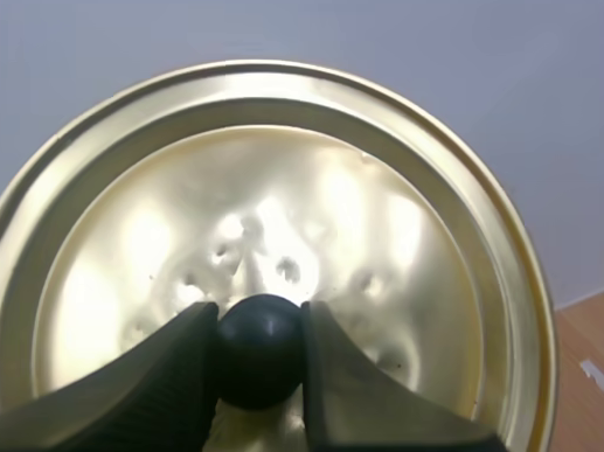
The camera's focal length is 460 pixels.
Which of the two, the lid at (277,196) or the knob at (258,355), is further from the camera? The lid, it's more distant.
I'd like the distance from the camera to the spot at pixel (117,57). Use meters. 0.213 m.
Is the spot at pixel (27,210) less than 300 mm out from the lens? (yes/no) Yes
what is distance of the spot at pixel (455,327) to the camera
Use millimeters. The camera is 148 mm from the spot at pixel (455,327).
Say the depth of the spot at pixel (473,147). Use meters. That's 0.311 m.
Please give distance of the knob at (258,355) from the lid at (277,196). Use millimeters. About 54 mm apart.
